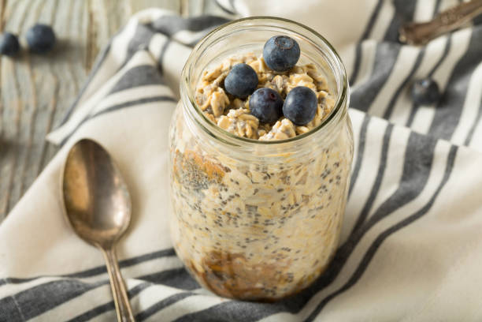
<question>Depth reading at the spoon bowl at 95,195?</question>
<answer>56.0 cm.</answer>
<question>Tell me how much more distant pixel 62,256 is than the blueberry at 300,105.</question>
<answer>13.6 cm.</answer>
<question>Please compare pixel 16,60 and the glass mason jar and say which is nearer to the camera.</question>
<answer>The glass mason jar.</answer>
<question>I need to know which of the jar rim and pixel 87,154 is farther from the camera.</question>
<answer>Pixel 87,154.</answer>
<question>Depth of pixel 409,36 from the viewer?</question>
<answer>65.1 cm.</answer>
